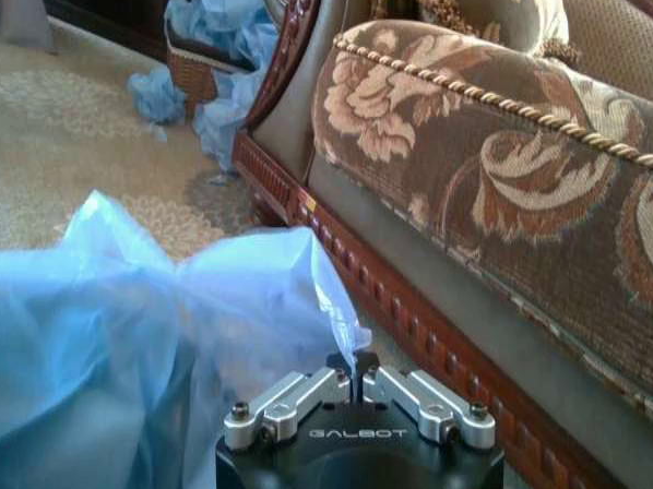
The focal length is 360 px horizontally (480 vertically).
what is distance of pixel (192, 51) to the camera Roughly 124.7 centimetres from the viewpoint.
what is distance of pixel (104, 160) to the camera Roughly 91.1 centimetres from the viewpoint.
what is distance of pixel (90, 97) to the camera Roughly 114.9 centimetres from the viewpoint.
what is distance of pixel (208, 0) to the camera Roughly 120.8 centimetres from the viewpoint.
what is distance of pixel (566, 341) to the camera Roughly 39.4 centimetres from the viewpoint.
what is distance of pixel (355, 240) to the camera Roughly 68.7 centimetres from the viewpoint.
